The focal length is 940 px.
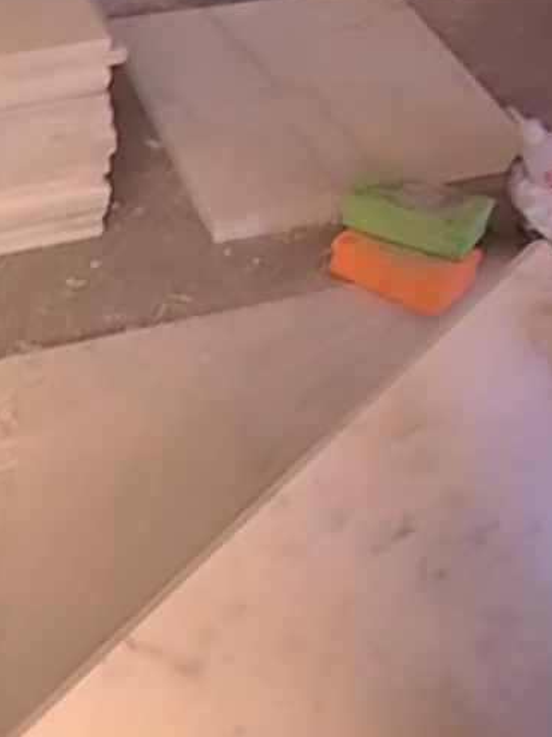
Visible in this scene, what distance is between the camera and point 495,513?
0.471 metres

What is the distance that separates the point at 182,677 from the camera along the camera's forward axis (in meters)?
0.393

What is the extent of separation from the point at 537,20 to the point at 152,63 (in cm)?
43.6

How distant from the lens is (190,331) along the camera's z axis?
0.651 meters

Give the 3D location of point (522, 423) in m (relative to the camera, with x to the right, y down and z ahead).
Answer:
(0.120, 0.027, 0.481)

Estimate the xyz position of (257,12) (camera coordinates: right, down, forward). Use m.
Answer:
(-0.019, -0.350, 0.928)

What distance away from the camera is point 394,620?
44.7 cm

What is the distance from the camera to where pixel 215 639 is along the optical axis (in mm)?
403

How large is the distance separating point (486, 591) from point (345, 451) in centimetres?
10.9

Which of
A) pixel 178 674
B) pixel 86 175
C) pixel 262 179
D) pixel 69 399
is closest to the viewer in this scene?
pixel 178 674

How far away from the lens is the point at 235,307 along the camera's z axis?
69.7 centimetres

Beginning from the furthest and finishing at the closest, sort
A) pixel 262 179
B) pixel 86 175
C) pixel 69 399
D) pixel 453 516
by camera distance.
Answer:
pixel 262 179
pixel 86 175
pixel 69 399
pixel 453 516

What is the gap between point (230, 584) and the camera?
0.405 metres

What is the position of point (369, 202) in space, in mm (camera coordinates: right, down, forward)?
(66, -122, 701)

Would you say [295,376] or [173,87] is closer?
[295,376]

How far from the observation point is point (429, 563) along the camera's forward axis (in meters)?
0.455

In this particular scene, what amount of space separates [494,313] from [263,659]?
0.194 meters

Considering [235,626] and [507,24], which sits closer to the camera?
[235,626]

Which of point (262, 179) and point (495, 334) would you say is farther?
point (262, 179)

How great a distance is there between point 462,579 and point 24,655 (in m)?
0.239

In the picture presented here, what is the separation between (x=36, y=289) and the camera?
681 mm

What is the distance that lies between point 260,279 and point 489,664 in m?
0.343

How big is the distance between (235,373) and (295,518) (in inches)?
9.44
